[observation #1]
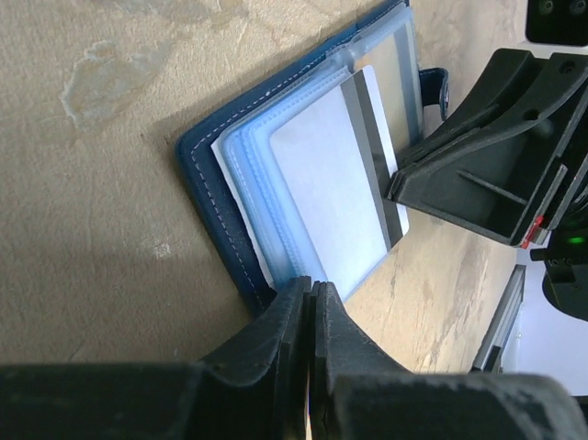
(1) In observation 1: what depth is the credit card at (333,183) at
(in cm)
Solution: 14.9 centimetres
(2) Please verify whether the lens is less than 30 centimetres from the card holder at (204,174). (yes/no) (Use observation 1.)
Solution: yes
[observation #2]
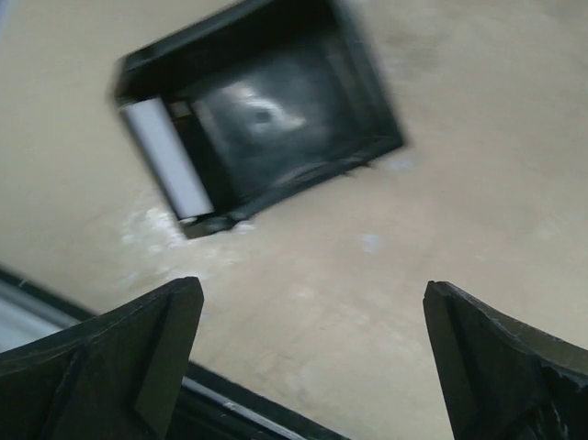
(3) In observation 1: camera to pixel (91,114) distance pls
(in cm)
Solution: 9.4 centimetres
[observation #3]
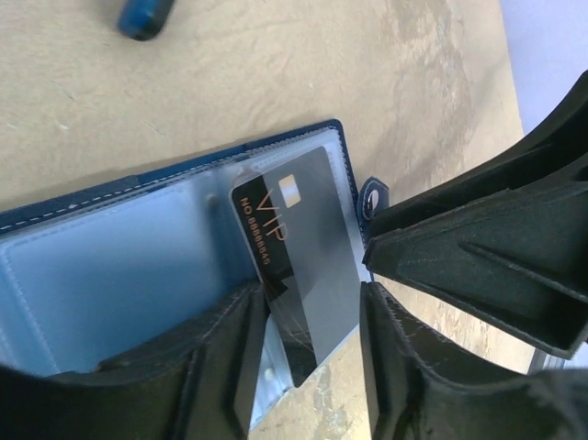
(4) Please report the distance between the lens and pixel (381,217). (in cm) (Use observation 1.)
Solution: 17.7 centimetres
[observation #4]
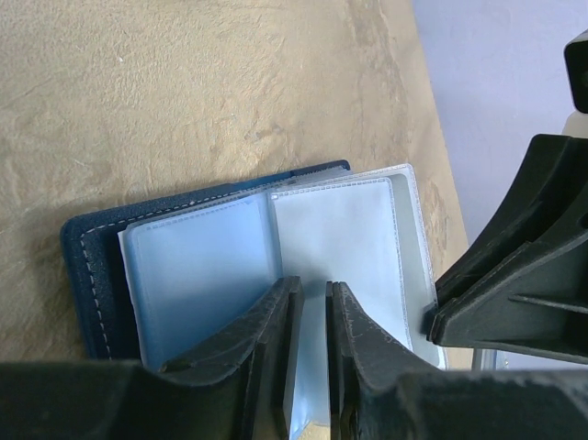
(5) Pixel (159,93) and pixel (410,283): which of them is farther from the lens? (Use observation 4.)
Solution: pixel (410,283)
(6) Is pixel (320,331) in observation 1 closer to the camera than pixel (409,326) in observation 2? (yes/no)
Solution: yes
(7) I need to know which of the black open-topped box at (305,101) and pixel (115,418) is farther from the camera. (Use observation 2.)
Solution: the black open-topped box at (305,101)
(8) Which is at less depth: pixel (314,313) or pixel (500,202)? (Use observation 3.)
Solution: pixel (500,202)
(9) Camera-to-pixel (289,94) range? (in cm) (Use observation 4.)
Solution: 18.6 centimetres
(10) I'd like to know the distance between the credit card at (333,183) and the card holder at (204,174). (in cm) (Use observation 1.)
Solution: 5.4 centimetres
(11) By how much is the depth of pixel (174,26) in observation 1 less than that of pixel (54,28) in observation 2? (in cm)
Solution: 22.2 centimetres
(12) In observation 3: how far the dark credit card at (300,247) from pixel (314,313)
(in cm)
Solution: 3.0 centimetres
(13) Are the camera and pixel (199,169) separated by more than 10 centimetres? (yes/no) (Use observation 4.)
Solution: yes
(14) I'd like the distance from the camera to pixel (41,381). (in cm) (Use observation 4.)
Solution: 3.4 centimetres
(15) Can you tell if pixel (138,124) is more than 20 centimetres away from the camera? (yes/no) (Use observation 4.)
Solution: no
